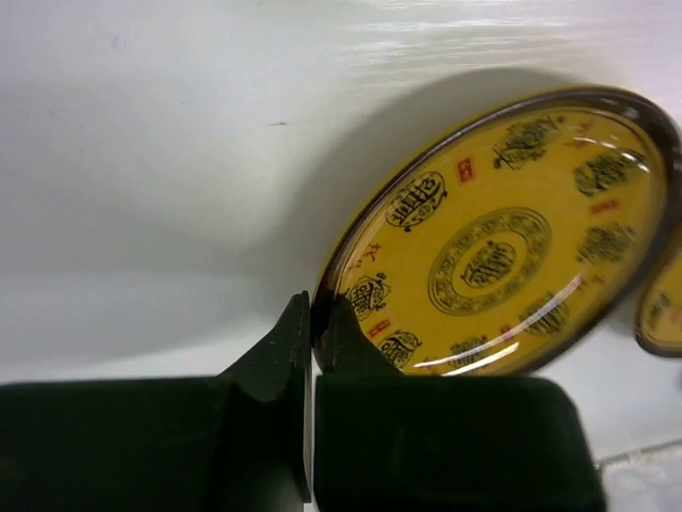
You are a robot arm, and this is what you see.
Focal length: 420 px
what depth is pixel (278, 246) at
Answer: 14.8 cm
Let me know the depth of pixel (308, 305).
Answer: 13.7 cm
is the camera less than 5.3 cm away from pixel (638, 58)
Answer: Nope
Tell me which of pixel (548, 206) and pixel (371, 90) sits nearer to the lens.
Answer: Pixel (371, 90)
Pixel (209, 373) or pixel (108, 50), farther from camera?
Answer: Pixel (209, 373)
If I drew a straight line from pixel (371, 90) to pixel (108, 50), how long would it be?
Answer: 6.8 cm
Measure the straight-line distance from pixel (278, 246) to pixel (548, 206).
Answer: 9.9 cm
How much distance lies between pixel (209, 373) and pixel (308, 305), point to point?
Answer: 7.6 cm
